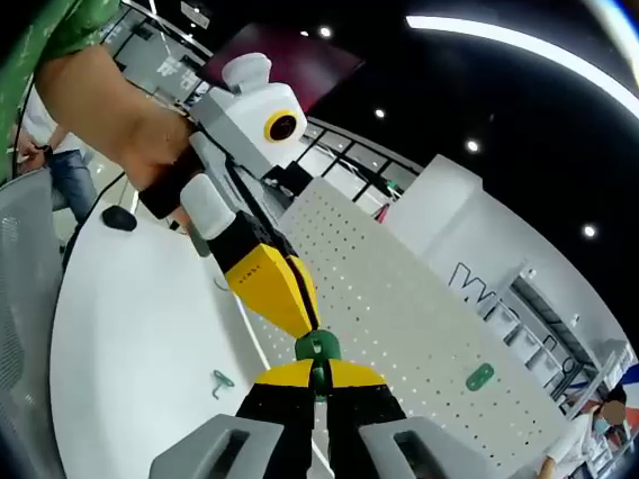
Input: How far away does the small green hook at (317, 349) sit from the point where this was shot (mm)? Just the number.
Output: 120
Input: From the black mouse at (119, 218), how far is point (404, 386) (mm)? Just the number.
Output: 659
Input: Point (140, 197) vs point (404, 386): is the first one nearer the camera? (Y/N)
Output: Y
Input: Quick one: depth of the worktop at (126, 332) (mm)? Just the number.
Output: 261
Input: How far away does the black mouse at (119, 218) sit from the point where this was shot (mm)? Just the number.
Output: 406
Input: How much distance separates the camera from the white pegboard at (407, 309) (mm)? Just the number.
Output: 333
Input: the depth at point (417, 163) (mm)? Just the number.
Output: 3670
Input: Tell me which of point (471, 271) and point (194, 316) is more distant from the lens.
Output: point (471, 271)
